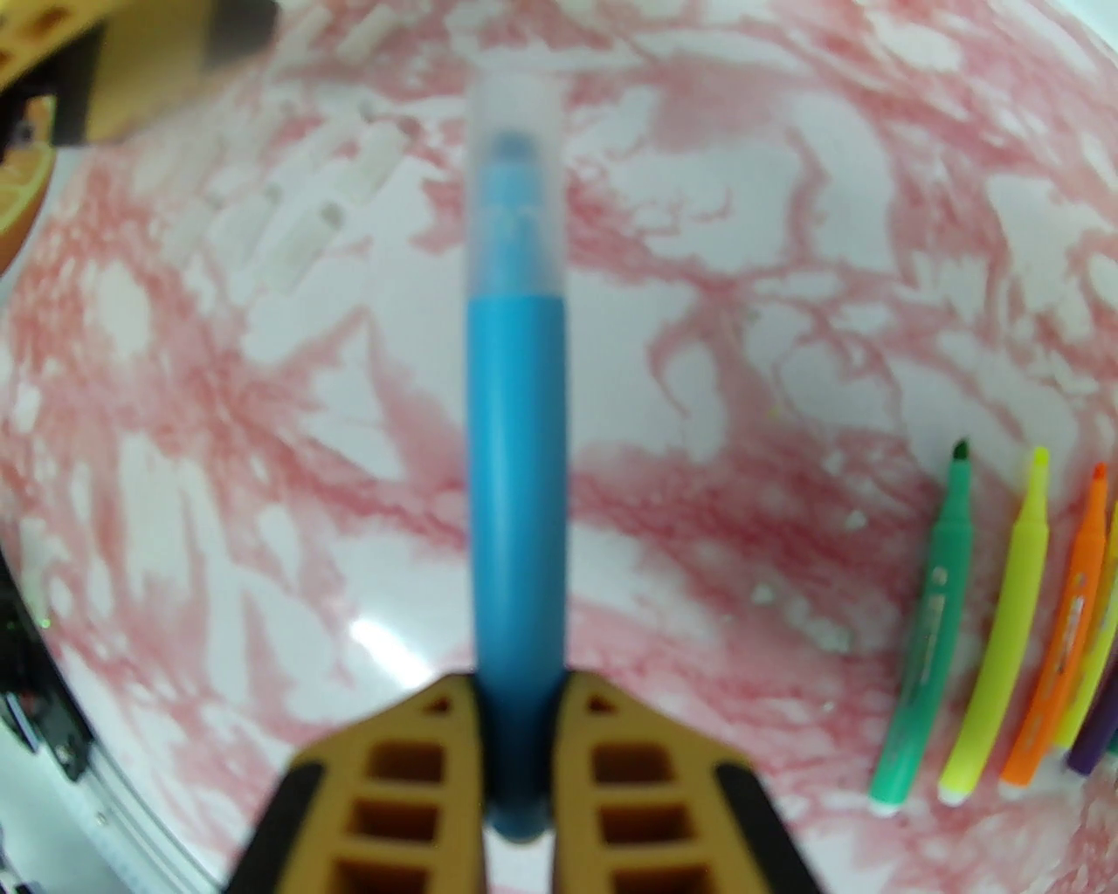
Question: If the arm picks up the green pen seen at (953, 535) and sets it down on the slim blue plastic marker pen seen at (514, 206), is its sideways motion in the image rightward?
Answer: no

Question: If someone behind the camera can't find the green pen seen at (953, 535), should I say check to the left or right of the slim blue plastic marker pen seen at (514, 206)?
Answer: right

Question: Suppose a depth sensor read the slim blue plastic marker pen seen at (514, 206) as exactly as far away as the green pen seen at (953, 535), and the reading for the green pen seen at (953, 535) was accurate. Was the reading for the slim blue plastic marker pen seen at (514, 206) too high or too low?
Answer: too high

